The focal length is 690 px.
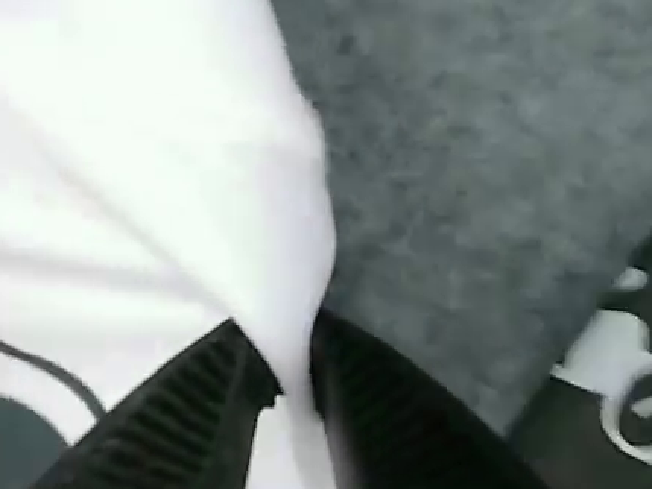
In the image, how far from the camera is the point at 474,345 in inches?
7.03

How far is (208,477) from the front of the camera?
0.296 feet

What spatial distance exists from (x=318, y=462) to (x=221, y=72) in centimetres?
8.3

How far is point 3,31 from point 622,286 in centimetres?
15.5

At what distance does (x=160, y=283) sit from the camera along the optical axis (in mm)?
147

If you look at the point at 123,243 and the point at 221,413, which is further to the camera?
the point at 123,243

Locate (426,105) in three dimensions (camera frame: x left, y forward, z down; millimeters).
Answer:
(-24, 165, -33)

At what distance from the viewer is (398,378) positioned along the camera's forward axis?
11.0 cm

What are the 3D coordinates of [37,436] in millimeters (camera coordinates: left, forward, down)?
(64, 156, 43)

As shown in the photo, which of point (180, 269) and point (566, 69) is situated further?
point (566, 69)

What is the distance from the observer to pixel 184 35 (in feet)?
0.476

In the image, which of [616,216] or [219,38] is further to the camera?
[616,216]

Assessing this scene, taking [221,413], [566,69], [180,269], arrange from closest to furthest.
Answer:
[221,413]
[180,269]
[566,69]

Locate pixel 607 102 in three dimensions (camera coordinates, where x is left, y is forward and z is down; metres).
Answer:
(-0.070, 0.171, -0.036)

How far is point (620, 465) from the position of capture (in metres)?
0.172

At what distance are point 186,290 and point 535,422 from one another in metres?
0.097

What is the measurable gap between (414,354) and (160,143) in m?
0.082

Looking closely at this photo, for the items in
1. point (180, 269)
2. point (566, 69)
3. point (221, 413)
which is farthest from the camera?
point (566, 69)

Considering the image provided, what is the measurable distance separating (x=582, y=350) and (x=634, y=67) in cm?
7.2

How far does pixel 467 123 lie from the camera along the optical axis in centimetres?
16.7

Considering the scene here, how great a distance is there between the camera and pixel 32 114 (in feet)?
0.468

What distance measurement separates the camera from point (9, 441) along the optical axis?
0.156m
